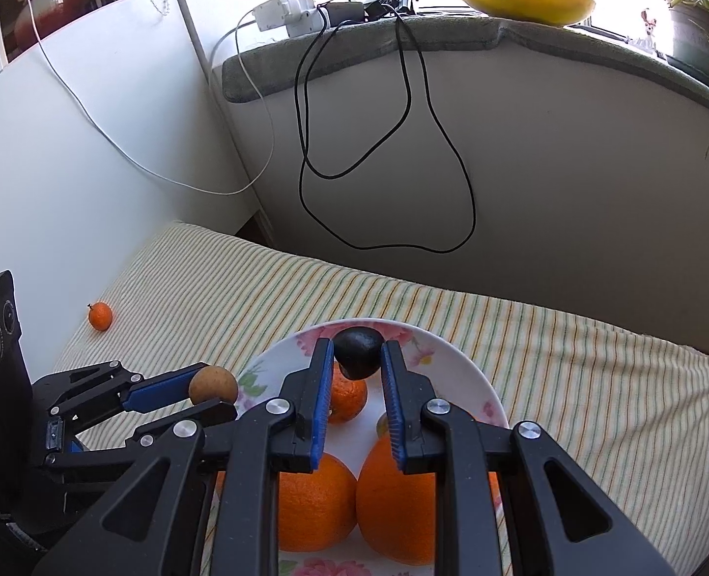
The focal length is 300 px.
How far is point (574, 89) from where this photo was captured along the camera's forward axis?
19.2 cm

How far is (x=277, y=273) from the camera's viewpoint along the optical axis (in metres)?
0.286

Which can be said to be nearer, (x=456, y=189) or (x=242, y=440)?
(x=242, y=440)

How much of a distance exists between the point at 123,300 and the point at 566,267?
2.050 feet

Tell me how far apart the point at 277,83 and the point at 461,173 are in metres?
0.281

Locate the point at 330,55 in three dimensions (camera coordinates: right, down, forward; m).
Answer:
(-0.028, -0.276, 0.282)

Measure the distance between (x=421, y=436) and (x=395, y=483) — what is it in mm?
46

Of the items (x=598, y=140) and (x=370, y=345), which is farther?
(x=598, y=140)

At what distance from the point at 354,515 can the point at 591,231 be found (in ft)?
1.324

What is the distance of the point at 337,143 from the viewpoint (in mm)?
388

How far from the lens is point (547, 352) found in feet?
0.598

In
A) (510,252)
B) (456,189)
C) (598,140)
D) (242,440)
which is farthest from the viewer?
(510,252)

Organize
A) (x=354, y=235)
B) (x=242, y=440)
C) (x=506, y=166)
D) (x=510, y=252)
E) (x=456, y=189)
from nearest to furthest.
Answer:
(x=242, y=440), (x=506, y=166), (x=456, y=189), (x=510, y=252), (x=354, y=235)

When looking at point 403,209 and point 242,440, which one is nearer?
point 242,440

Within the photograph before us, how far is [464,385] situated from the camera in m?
0.161

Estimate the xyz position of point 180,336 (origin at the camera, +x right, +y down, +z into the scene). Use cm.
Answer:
(-17.4, 5.1, 26.5)

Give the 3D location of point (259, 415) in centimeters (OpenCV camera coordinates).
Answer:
(-2.5, 3.5, 7.4)

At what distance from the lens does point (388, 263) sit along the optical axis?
0.543m

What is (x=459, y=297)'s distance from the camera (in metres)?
0.230

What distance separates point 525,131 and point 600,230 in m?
0.167

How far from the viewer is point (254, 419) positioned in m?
0.072

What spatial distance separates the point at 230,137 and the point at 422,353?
0.512 metres

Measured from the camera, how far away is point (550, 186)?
293 mm
